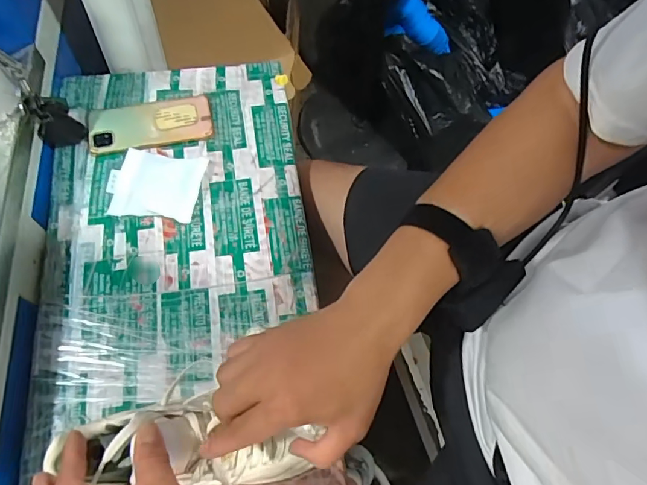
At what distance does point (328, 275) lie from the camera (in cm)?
67.3

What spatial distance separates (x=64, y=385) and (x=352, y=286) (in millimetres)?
344

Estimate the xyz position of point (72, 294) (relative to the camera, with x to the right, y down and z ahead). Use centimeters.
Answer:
(-29.0, 6.0, 54.4)

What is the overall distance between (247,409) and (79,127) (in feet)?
1.538

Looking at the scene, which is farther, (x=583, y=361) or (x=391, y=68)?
(x=391, y=68)

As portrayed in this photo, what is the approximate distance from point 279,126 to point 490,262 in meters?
0.403

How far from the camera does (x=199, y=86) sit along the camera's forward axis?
691mm

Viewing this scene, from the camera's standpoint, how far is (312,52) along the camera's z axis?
5.209ft

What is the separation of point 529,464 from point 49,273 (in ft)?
1.750

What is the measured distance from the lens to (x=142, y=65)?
720mm

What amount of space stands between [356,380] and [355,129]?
1238 mm

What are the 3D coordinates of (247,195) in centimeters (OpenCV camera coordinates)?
(-9.9, -6.1, 61.4)

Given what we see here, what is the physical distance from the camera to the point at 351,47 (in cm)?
153.0

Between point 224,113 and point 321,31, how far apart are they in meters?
1.019

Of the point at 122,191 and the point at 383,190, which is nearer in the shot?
the point at 122,191

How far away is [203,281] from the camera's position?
561mm

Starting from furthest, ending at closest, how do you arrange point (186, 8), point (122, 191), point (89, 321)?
1. point (186, 8)
2. point (122, 191)
3. point (89, 321)

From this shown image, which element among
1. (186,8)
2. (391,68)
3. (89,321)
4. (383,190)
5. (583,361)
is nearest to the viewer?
(583,361)

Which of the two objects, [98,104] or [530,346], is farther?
[98,104]

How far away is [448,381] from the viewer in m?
0.489

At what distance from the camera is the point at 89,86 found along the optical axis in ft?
2.246

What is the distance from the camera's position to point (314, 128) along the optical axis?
1492 mm

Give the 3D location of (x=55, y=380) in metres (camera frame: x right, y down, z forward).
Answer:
(-0.286, 0.147, 0.502)
